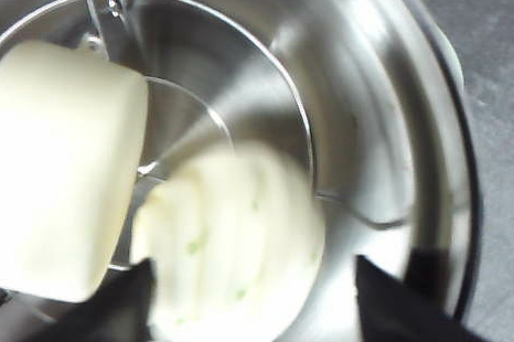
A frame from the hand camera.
If a spotlight sweeping sideways lit the smooth oblong bun seen at [39, 183] first and then the ridged bun seen at [234, 249], which way was it moving, right or left?

Right.

Which of the ridged bun seen at [234, 249] or the smooth oblong bun seen at [39, 183] leaves more empty space between itself and the bottom of the image?

The smooth oblong bun.

Would you disagree or agree with calling it a mistake to say the smooth oblong bun seen at [39, 183] is right of the gripper from the camera's view?

Agree.

